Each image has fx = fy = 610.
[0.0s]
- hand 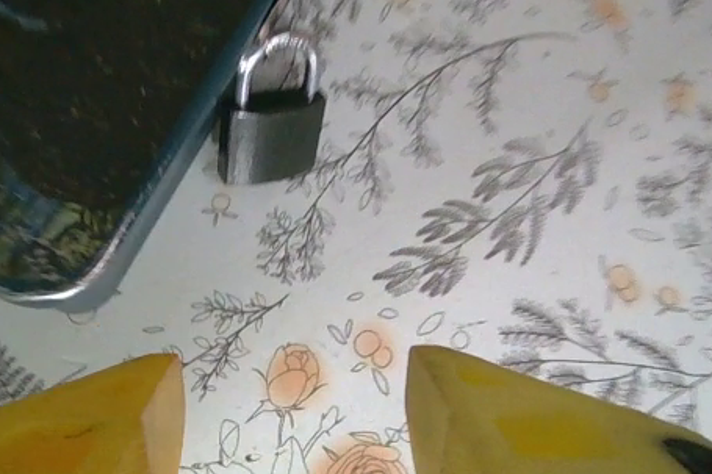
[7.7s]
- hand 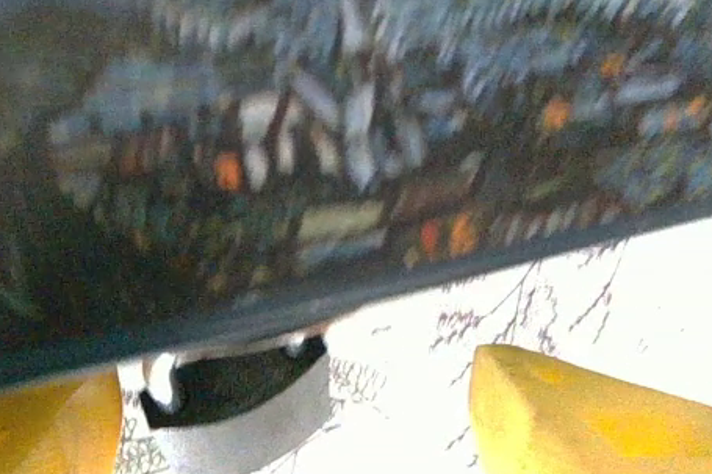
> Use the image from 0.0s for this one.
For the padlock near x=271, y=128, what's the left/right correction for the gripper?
Left by 0.2 inches.
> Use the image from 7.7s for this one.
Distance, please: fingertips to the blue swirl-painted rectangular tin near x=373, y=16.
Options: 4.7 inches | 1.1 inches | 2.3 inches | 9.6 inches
2.3 inches
